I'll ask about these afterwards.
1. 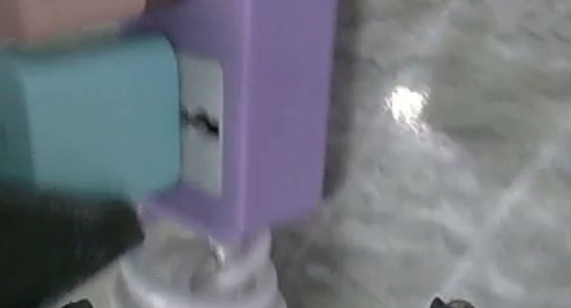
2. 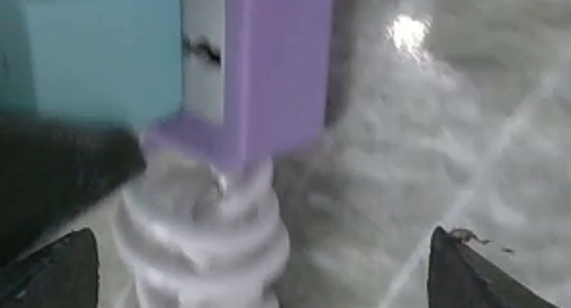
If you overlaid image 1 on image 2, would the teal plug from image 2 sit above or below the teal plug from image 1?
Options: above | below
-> above
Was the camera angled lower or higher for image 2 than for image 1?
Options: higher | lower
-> lower
